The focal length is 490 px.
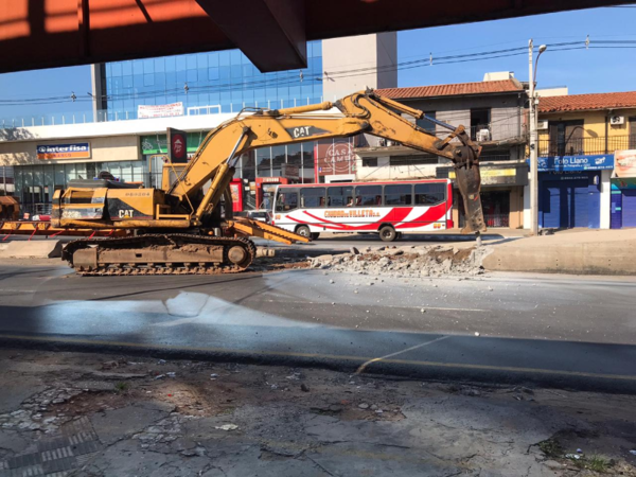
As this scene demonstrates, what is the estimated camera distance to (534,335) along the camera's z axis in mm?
6938

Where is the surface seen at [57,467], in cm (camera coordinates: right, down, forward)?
(-178, 157, 334)

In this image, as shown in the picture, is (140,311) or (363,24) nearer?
(363,24)

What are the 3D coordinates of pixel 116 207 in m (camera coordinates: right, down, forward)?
(-5.62, -0.87, 13.65)

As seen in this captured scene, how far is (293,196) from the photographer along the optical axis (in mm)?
26438

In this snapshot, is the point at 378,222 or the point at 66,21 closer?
the point at 66,21

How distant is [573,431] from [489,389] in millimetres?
1096

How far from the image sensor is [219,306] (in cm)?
905

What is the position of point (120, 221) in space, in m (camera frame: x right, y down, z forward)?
(-5.49, -0.49, 13.62)

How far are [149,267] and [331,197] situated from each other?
13.7 metres

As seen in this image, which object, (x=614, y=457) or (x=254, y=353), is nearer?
(x=614, y=457)

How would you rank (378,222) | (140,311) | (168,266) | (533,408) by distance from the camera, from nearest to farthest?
(533,408) < (140,311) < (168,266) < (378,222)

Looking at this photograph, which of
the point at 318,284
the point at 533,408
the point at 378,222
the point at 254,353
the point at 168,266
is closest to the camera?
the point at 533,408

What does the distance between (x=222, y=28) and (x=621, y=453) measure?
18.4ft

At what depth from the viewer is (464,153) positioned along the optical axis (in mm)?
12711

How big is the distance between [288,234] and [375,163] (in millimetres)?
20023

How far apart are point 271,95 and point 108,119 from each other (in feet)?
47.7

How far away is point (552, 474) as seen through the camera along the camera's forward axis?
321 centimetres

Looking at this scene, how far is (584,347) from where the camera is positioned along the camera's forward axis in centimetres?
637

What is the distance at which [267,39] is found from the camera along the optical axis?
599 cm

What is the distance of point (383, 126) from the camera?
45.2 feet

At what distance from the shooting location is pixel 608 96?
103 feet

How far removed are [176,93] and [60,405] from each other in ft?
163
